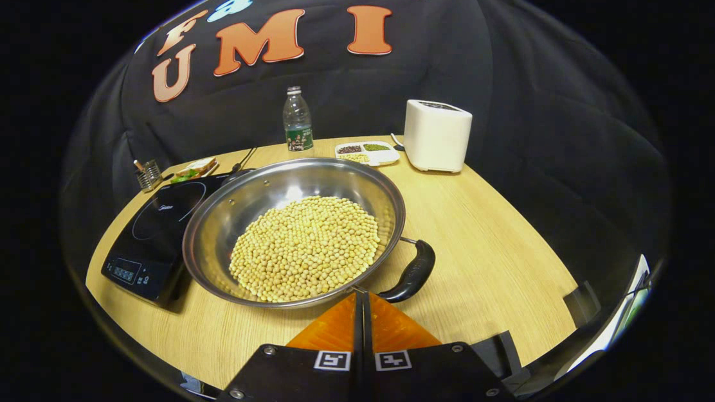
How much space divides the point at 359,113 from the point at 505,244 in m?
0.66

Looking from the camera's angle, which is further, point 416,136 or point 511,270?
point 416,136

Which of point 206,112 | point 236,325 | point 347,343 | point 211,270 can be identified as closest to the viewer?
point 347,343

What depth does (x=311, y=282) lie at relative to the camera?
197mm

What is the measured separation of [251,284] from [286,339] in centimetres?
8.0

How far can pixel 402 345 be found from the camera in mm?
73

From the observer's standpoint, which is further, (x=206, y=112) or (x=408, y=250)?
(x=206, y=112)

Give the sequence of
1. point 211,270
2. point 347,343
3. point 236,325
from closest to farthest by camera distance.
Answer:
1. point 347,343
2. point 236,325
3. point 211,270

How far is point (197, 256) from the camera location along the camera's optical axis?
0.544 ft

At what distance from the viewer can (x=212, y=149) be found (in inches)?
25.66

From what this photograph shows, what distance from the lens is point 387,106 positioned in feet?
2.26

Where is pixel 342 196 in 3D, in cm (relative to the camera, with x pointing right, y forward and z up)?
(-2.3, 31.4, 0.8)

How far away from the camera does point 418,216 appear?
30.9cm

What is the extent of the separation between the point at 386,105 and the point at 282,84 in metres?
0.39

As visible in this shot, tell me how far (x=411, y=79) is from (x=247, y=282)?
82.1 cm

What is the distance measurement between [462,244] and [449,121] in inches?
10.51

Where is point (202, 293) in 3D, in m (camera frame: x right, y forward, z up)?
(-0.192, 0.174, -0.126)

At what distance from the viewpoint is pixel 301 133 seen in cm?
40.1

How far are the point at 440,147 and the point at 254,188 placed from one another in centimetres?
35.7

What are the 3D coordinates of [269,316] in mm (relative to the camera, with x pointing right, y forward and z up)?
(-90, 164, -132)

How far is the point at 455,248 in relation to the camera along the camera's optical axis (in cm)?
24.6

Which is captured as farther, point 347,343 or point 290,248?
point 290,248

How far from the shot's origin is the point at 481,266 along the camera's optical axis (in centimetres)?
21.6
